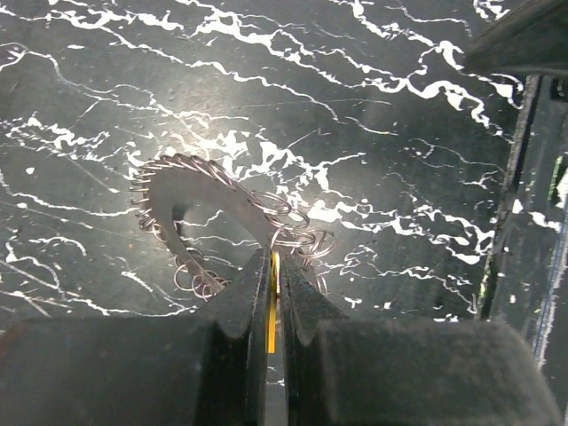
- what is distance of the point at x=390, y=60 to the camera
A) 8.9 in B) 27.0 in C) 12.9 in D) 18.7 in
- C
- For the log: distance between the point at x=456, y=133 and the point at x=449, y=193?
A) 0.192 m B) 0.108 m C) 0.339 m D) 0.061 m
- D
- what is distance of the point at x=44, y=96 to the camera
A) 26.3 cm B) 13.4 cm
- A
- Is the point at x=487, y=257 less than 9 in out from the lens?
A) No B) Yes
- A
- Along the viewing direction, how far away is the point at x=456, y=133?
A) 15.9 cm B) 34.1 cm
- B
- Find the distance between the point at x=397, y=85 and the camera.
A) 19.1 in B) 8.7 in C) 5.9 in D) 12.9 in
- D
